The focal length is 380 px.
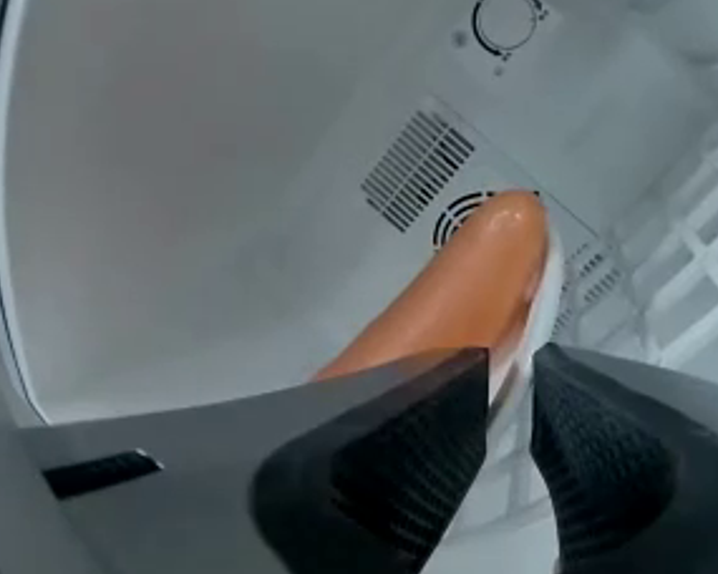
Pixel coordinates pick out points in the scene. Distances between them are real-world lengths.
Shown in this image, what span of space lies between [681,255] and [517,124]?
13.0cm

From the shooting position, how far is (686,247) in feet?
0.390

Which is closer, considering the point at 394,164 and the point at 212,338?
the point at 394,164

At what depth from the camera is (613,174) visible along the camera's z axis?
0.621ft

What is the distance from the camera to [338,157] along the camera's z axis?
0.911ft

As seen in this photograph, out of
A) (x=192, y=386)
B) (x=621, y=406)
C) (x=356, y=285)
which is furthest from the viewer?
(x=356, y=285)

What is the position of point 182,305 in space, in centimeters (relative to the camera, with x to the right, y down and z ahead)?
(-12.6, 1.7, 29.5)

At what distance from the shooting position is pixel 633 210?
0.630ft

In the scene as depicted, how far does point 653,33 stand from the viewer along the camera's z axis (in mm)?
128

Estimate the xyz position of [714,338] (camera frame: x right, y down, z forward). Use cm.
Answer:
(10.2, 2.5, 8.5)

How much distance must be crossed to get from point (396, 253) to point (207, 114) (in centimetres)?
17.6

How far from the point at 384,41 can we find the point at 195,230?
157 millimetres

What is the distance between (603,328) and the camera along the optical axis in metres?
0.248

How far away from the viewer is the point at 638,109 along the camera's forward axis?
0.529ft

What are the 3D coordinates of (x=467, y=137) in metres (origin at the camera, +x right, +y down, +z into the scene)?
(0.065, -0.094, 0.225)

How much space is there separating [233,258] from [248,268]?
0.039 metres

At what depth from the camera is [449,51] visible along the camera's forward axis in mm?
201

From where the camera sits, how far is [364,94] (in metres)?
0.243

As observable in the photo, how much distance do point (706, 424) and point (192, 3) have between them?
165 mm

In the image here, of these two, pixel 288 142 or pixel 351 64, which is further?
pixel 288 142

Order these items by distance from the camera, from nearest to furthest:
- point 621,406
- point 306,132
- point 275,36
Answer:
point 621,406 < point 275,36 < point 306,132

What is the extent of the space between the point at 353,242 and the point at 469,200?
0.103m

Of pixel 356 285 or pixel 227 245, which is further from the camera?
pixel 356 285
